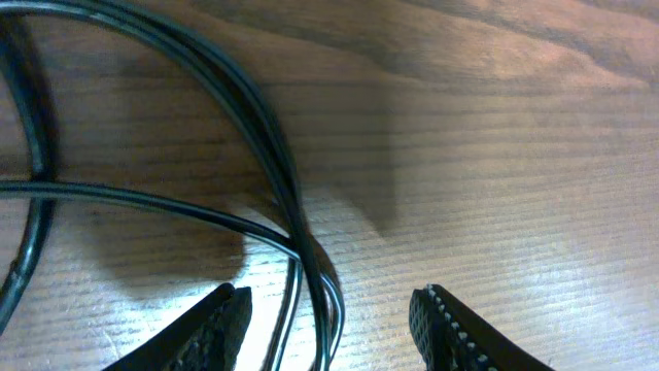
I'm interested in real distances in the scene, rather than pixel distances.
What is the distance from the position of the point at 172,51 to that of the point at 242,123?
2.4cm

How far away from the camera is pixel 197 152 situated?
9.3 cm

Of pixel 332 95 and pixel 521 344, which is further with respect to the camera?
pixel 521 344

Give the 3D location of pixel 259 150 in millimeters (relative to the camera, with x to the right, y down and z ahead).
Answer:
(-21, -10, 97)

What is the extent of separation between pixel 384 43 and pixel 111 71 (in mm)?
74

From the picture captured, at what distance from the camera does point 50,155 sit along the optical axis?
8.3cm

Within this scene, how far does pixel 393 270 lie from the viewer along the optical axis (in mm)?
121

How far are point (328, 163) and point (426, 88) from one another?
40 millimetres

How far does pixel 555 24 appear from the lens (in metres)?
0.114

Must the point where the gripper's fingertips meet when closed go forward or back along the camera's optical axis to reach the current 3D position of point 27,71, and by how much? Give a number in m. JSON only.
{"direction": "back", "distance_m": 0.017}

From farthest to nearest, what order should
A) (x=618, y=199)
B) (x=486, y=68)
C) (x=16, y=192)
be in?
(x=618, y=199) → (x=486, y=68) → (x=16, y=192)

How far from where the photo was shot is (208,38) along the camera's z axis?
0.086m

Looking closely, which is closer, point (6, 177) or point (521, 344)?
point (6, 177)

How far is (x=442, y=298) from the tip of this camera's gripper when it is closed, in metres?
0.031

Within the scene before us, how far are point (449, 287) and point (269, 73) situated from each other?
102 mm

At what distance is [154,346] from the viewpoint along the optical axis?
0.061 metres

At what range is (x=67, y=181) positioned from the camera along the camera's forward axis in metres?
0.086

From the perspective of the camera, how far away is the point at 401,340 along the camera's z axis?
13.1cm

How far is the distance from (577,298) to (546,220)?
0.050 m

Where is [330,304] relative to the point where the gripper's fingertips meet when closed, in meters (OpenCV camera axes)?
(0.000, 0.008, 0.022)

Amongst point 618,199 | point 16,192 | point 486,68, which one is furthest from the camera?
point 618,199

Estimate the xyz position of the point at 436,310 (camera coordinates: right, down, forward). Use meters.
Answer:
(0.027, 0.032, 0.085)

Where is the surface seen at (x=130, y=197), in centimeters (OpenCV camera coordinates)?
(-5.4, 0.3, 8.9)

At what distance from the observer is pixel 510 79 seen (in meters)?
0.114

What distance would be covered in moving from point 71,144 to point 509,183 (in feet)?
0.459

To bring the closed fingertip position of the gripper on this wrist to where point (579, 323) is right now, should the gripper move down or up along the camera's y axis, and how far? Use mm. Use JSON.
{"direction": "down", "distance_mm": 32}

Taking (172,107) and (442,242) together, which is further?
(442,242)
